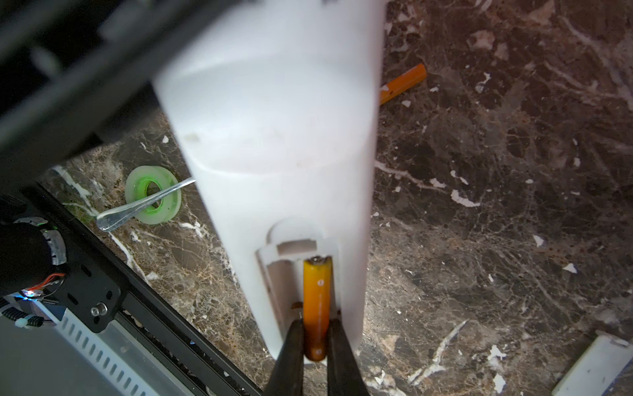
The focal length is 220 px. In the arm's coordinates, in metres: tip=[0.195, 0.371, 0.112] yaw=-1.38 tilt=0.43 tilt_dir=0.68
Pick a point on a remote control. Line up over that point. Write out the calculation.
Remote control: at (274, 137)
Going straight down, the gripper lands at: (311, 331)
Offset right in the image: about -0.001 m
Offset up in the image: about 0.068 m
Image right, in the arm's axes = (cos(yaw), sin(yaw)) = (cos(-1.38), sin(-1.38)) = (0.190, -0.982)
Image up, in the arm's axes = (-sin(yaw), cos(yaw)) = (0.982, 0.190)
Move = offset right * image right + offset up * image up = -0.001 * (0.190, -0.982) + 0.068 * (0.982, 0.190) = (0.067, 0.014) m
Target = tip + move = (0.195, 0.371) + (0.067, 0.014) = (0.262, 0.385) m
Distance to move = sqrt(0.067^2 + 0.014^2) = 0.068 m
Lined up before moving (within 0.02 m)? 0.068 >= 0.02, so no
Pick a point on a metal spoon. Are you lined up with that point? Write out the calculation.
Metal spoon: at (143, 205)
Going straight down, the gripper lands at: (311, 331)
Offset right in the image: about -0.173 m
Offset up in the image: about 0.039 m
Image right, in the arm's axes = (cos(yaw), sin(yaw)) = (cos(-1.38), sin(-1.38)) = (0.190, -0.982)
Image up, in the arm's axes = (-sin(yaw), cos(yaw)) = (0.982, 0.190)
Move = offset right * image right + offset up * image up = -0.173 * (0.190, -0.982) + 0.039 * (0.982, 0.190) = (0.005, 0.177) m
Target = tip + move = (0.195, 0.371) + (0.005, 0.177) = (0.200, 0.548) m
Distance to move = sqrt(0.005^2 + 0.177^2) = 0.177 m
Lined up (within 0.02 m)? 0.177 >= 0.02, so no
